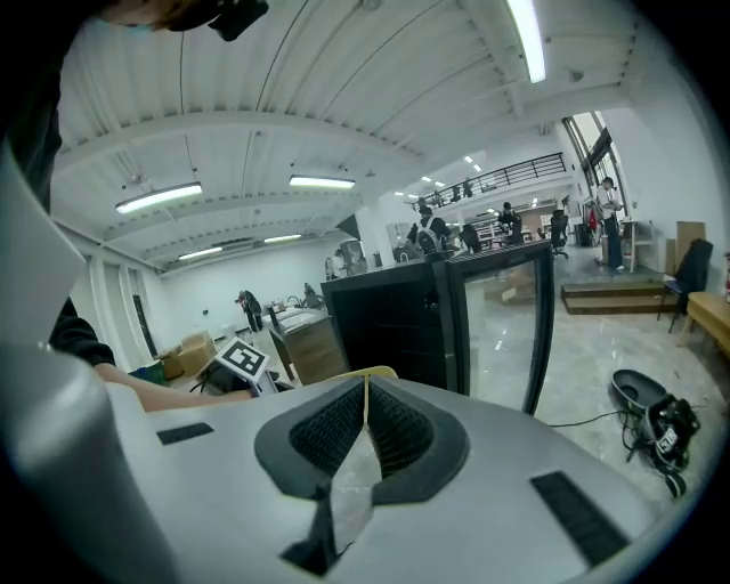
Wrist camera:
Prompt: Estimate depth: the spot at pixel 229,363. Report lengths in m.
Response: 0.18 m

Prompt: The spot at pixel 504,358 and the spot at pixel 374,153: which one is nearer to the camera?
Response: the spot at pixel 504,358

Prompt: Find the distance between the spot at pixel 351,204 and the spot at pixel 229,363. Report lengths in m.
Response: 4.84 m

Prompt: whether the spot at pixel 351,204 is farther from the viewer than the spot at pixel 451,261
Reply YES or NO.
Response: YES

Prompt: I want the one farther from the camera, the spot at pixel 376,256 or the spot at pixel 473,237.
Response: the spot at pixel 376,256

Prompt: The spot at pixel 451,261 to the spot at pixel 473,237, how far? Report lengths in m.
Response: 3.73 m

